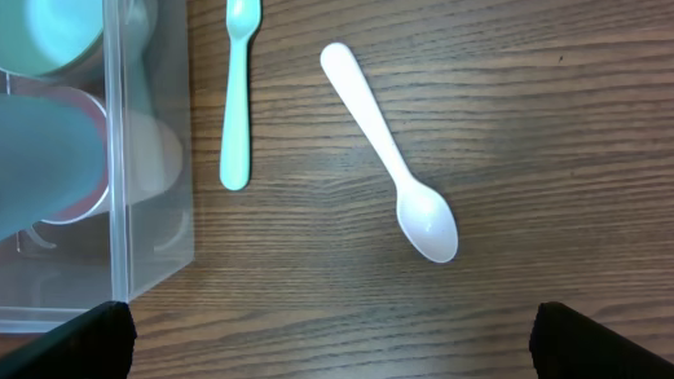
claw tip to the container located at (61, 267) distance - 32 centimeters
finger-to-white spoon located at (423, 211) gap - 18 centimeters
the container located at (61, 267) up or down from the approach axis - down
